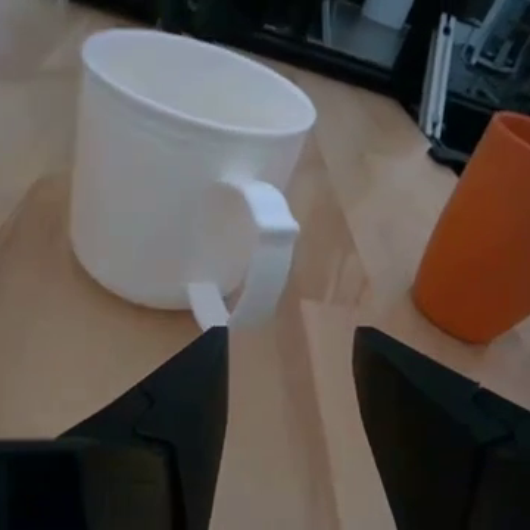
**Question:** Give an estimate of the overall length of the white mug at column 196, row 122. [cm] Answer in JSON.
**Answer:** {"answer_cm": 11.2}

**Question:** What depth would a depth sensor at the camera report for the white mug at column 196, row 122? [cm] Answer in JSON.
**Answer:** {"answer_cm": 14.0}

